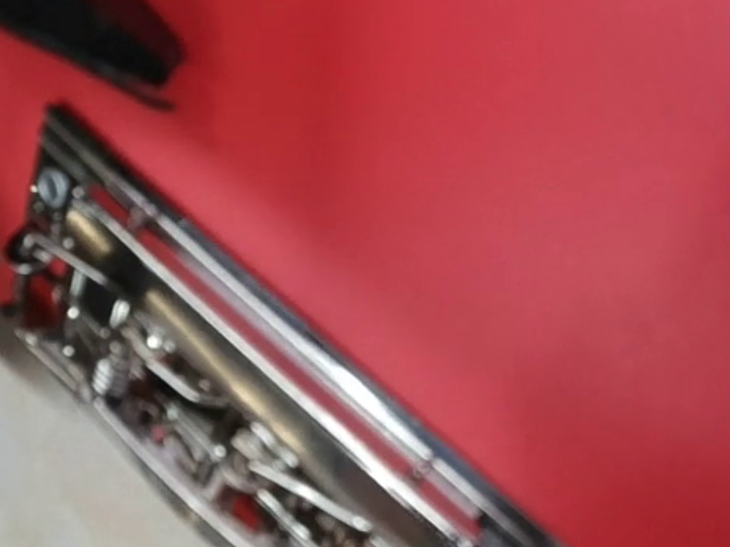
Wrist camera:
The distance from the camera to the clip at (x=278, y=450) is 10.0 cm.
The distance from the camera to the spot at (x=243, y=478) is 10.1 cm.
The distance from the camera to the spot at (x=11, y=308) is 11.5 cm.
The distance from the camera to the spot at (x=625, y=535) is 8.6 cm.
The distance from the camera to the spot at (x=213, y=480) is 10.2 cm.
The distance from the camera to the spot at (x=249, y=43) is 9.5 cm.
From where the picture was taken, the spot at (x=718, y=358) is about 7.8 cm away.
